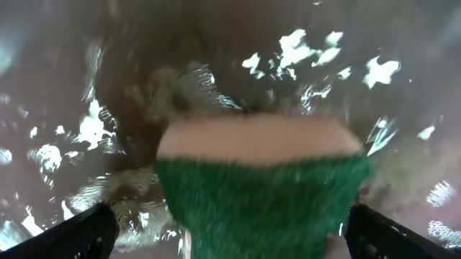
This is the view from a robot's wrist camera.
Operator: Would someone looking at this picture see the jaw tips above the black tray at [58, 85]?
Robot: no
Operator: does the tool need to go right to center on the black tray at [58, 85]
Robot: no
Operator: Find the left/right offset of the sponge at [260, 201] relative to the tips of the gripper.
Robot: right by 0.9 cm
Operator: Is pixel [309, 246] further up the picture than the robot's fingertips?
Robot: no
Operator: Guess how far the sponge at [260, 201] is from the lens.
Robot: 6.8 cm
